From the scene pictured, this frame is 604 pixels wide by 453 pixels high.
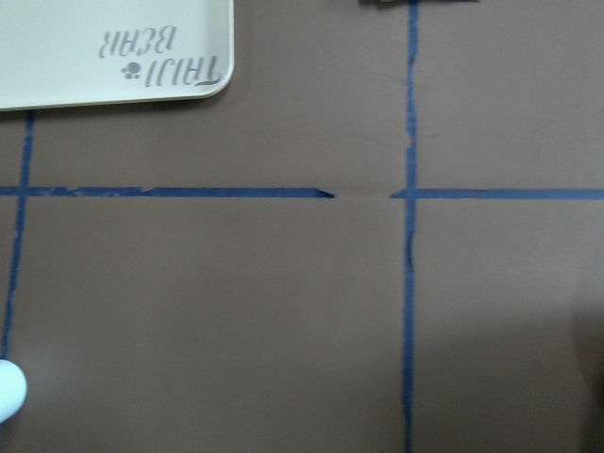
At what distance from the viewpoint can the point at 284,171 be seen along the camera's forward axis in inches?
17.13

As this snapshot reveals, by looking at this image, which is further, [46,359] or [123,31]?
[123,31]

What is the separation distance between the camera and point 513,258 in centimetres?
41.1

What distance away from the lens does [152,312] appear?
42.6 cm

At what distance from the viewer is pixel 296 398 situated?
0.408m

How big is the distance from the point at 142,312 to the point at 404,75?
13.84 inches

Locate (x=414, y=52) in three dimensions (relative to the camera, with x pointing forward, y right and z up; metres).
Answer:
(0.441, 0.113, 0.175)

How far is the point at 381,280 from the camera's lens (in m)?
0.416

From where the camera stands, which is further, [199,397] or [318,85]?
[318,85]

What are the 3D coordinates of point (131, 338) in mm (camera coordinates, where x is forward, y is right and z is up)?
(425, -167, -110)

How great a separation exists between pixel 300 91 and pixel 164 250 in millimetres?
211

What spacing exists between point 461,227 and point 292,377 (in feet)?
0.704

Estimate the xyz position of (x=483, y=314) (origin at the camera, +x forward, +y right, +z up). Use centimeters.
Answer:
(40.7, 16.8, -8.4)

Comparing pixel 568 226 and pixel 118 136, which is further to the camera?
pixel 118 136

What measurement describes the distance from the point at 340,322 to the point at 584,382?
22.7cm

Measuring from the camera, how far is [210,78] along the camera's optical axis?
0.449 metres

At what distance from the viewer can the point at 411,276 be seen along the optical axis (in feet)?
1.362

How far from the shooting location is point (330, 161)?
43.3cm

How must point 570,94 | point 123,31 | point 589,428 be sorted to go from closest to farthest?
point 589,428
point 570,94
point 123,31

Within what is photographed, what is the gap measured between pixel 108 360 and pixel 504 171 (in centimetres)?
42.6

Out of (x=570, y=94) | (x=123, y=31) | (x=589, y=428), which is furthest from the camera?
(x=123, y=31)

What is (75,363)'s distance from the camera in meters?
0.425

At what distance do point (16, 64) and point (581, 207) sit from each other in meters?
0.596
